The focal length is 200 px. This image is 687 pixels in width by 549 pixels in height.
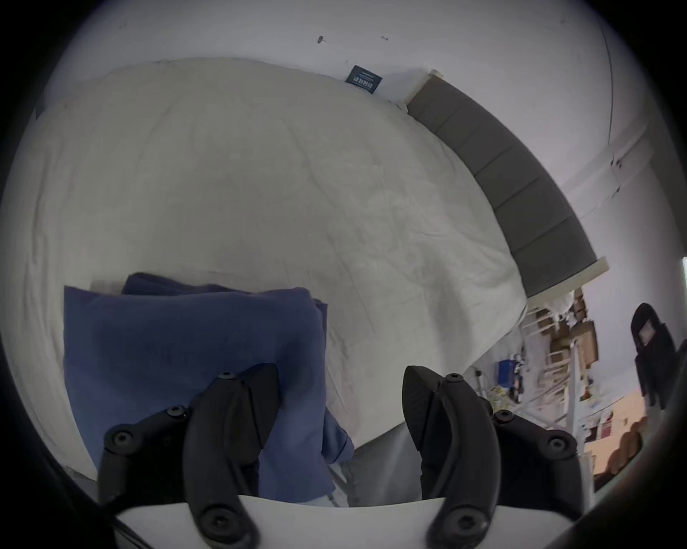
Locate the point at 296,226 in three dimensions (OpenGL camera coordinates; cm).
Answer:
(-5.2, 5.4, -21.6)

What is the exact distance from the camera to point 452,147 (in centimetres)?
66.1

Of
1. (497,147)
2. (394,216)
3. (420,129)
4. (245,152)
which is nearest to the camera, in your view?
(245,152)

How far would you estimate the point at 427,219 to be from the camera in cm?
35.2

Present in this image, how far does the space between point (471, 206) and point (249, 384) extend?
64.7 centimetres

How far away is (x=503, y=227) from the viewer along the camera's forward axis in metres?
0.542

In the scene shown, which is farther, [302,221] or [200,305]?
[302,221]

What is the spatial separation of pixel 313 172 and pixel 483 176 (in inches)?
26.54

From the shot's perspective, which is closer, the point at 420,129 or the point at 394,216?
the point at 394,216

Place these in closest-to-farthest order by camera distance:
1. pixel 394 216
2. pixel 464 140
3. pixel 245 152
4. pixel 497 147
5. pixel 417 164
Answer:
pixel 245 152 → pixel 394 216 → pixel 417 164 → pixel 497 147 → pixel 464 140

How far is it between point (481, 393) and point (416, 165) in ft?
4.357

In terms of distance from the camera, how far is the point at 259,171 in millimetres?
220

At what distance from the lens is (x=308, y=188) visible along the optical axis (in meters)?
0.247

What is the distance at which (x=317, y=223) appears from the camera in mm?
231

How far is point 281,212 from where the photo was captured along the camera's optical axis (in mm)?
213

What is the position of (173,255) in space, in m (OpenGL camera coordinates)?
(-0.152, 0.018, -0.140)

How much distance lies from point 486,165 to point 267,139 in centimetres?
74.0

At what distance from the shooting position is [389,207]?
1.016ft

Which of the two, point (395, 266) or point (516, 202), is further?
point (516, 202)

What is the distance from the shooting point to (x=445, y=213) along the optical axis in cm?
40.3

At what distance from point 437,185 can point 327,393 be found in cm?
50.9

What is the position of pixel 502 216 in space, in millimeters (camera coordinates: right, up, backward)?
(543, 203, -541)

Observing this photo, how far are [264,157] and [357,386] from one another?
298 millimetres
